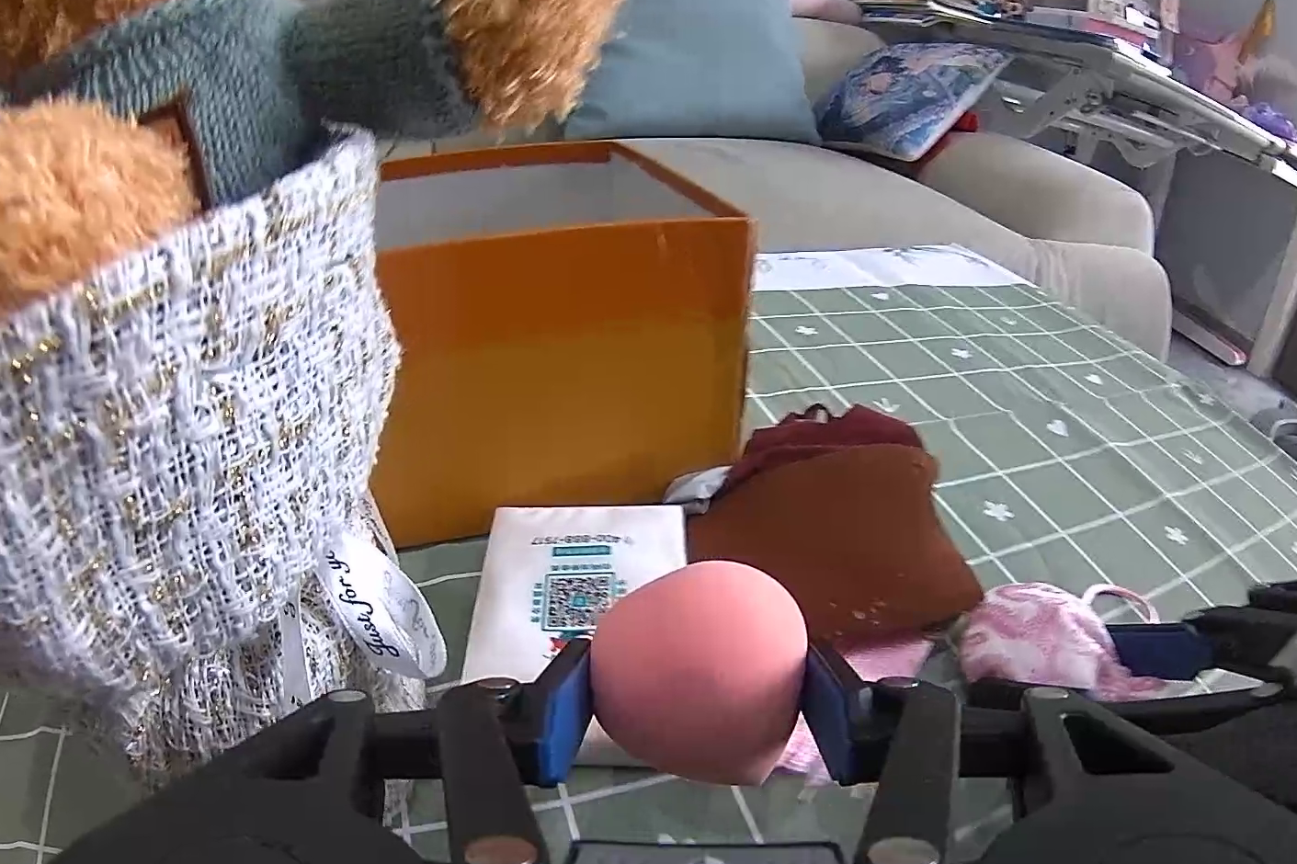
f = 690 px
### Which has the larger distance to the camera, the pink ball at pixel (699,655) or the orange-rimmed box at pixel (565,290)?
The orange-rimmed box

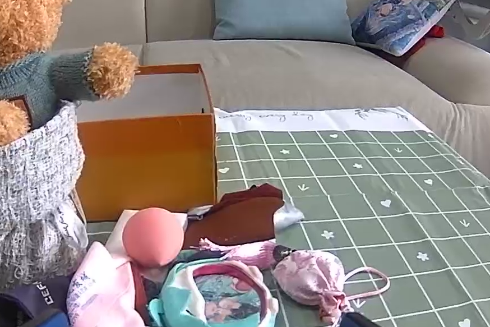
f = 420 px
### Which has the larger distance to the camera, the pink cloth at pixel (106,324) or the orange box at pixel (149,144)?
The orange box

